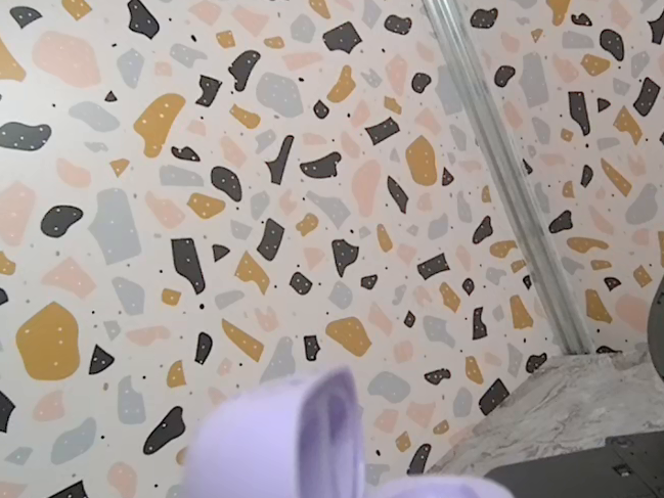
I'd like the distance from the camera to point (x=168, y=128). In inches, please.
30.2
Estimate the camera's range to point (x=6, y=271). In inches, please.
26.6
Give the depth of point (x=259, y=116) relative to the camera. In inches, please.
32.5
Quick one: depth of point (x=593, y=223)? In inches, please.
36.6
I'd like to know which is nearer the camera: point (x=453, y=102) or point (x=17, y=340).
point (x=17, y=340)
